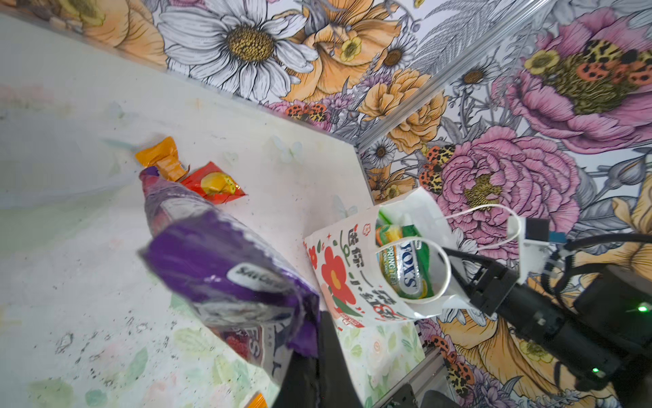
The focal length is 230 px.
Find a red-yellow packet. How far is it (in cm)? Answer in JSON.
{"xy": [209, 182], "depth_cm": 42.8}
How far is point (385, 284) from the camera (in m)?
0.301
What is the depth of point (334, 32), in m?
0.555
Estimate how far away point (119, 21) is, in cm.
42.9
